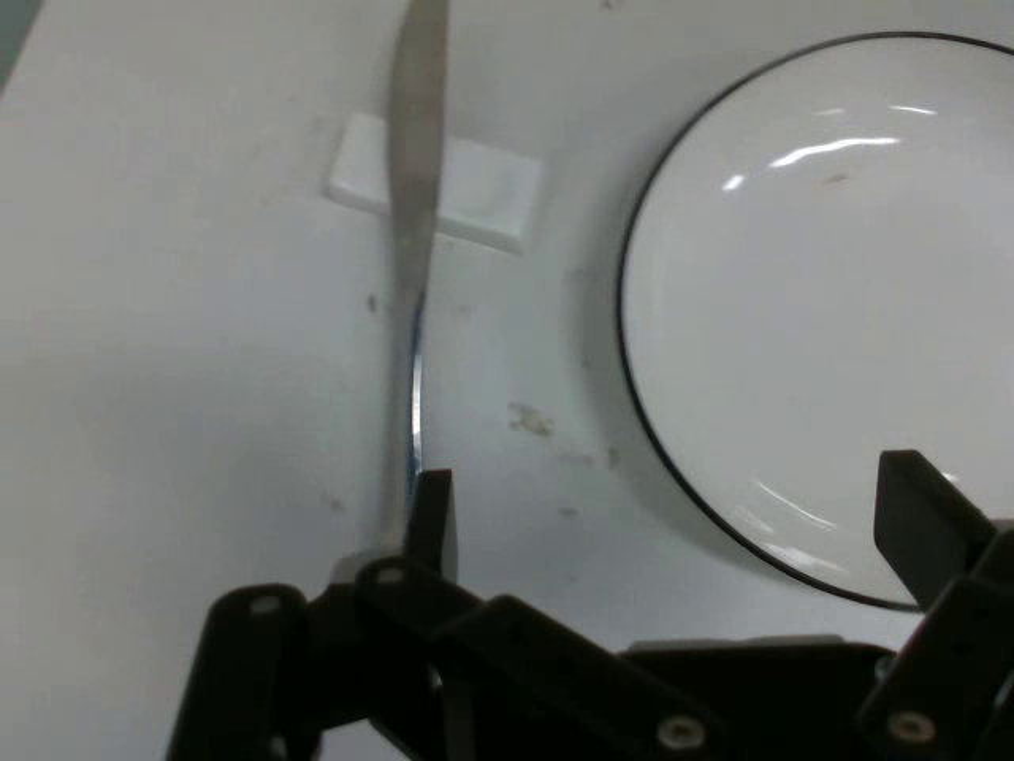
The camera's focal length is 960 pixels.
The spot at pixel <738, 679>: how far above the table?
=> ~21.5cm.
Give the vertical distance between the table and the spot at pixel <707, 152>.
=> ~2.9cm.
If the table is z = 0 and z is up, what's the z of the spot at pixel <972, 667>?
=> ~22.2cm.
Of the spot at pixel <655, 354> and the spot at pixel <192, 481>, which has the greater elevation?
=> The spot at pixel <655, 354>.
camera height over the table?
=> ~33.1cm.
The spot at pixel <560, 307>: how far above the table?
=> ~0.0cm.
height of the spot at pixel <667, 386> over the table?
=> ~1.8cm.
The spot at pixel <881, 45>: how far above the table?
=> ~3.3cm.
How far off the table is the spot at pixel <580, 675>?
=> ~22.4cm.
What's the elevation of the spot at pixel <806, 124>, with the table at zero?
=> ~2.0cm.
